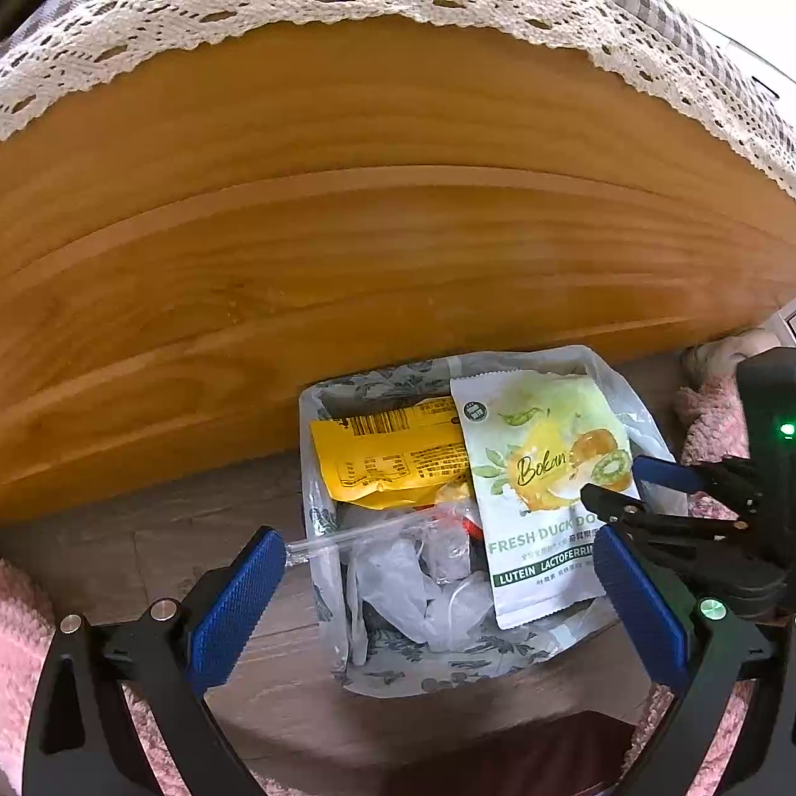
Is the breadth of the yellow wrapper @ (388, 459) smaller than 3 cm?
no
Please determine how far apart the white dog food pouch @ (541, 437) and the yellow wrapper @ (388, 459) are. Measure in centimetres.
9.9
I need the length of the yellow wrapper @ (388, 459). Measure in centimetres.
8.6
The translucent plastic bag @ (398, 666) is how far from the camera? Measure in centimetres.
23.3
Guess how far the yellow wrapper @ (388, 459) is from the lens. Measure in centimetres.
22.5
